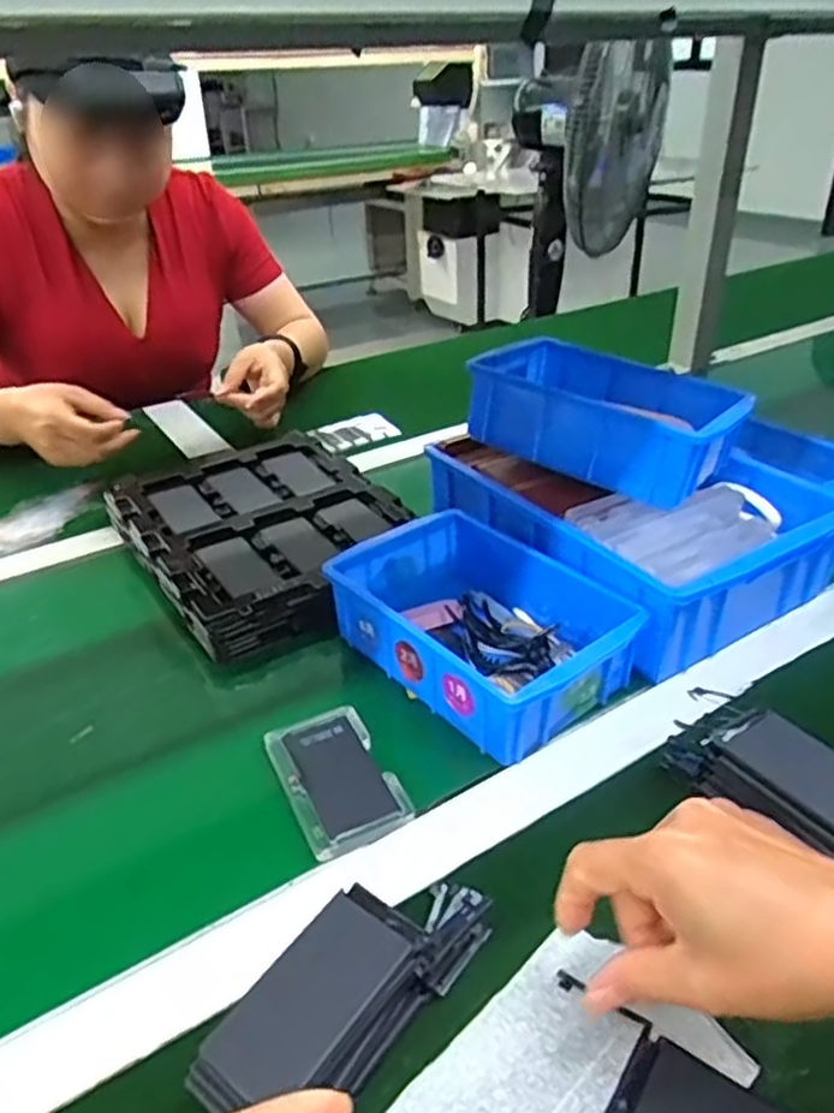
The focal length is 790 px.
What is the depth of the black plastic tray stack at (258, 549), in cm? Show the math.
Edge pixels: (156, 583), (397, 496)
Actual size: about 23.2 cm
Size in pixels = sqrt((397 - 156)^2 + (583 - 496)^2) = 256 px
Depth = focal length * actual size / size in pixels = 790 * 23.2 / 256 = 71.6 cm
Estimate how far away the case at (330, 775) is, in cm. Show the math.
Edge pixels: (311, 718), (369, 844)
Actual size: about 8.5 cm
Size in pixels = sqrt((369 - 311)^2 + (844 - 718)^2) = 139 px
Depth = focal length * actual size / size in pixels = 790 * 8.5 / 139 = 48.3 cm
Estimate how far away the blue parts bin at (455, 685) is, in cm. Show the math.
Edge pixels: (372, 537), (591, 713)
Actual size: about 19.9 cm
Size in pixels = sqrt((591 - 372)^2 + (713 - 537)^2) = 281 px
Depth = focal length * actual size / size in pixels = 790 * 19.9 / 281 = 55.9 cm
